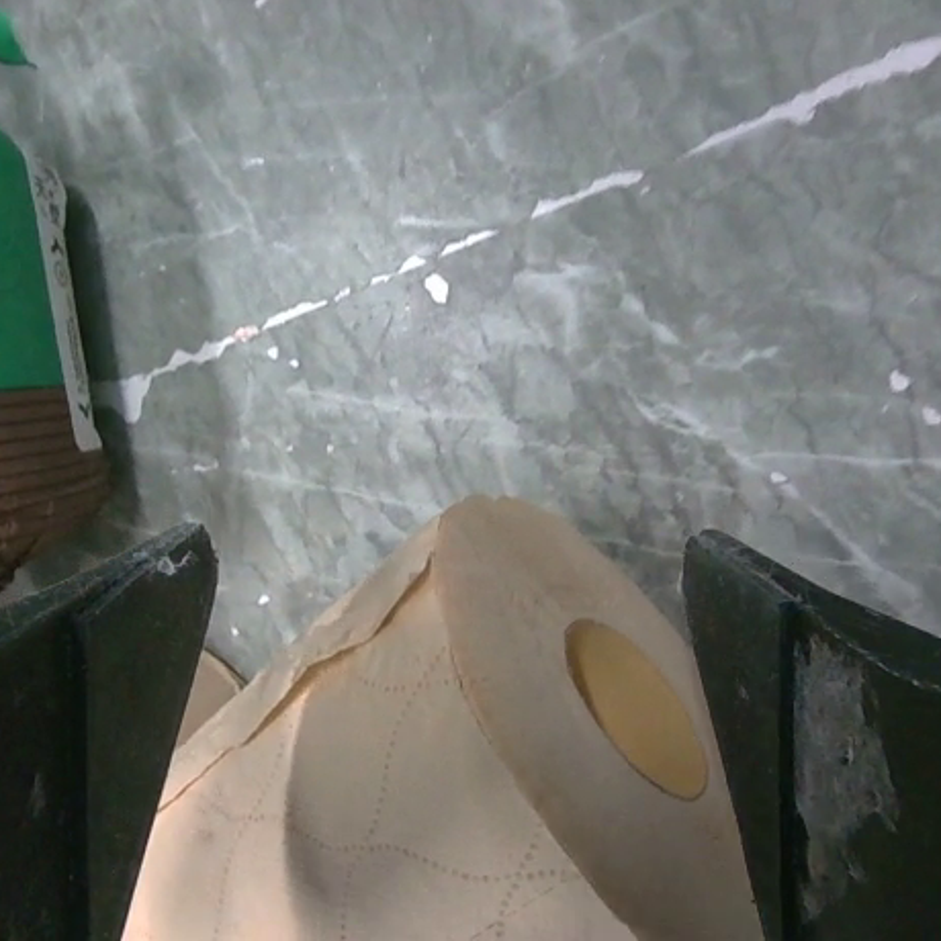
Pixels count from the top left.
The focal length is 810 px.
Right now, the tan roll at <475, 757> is 40 millimetres from the gripper tips.
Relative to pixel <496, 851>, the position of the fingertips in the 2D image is higher.
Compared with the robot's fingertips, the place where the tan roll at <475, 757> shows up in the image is lower.
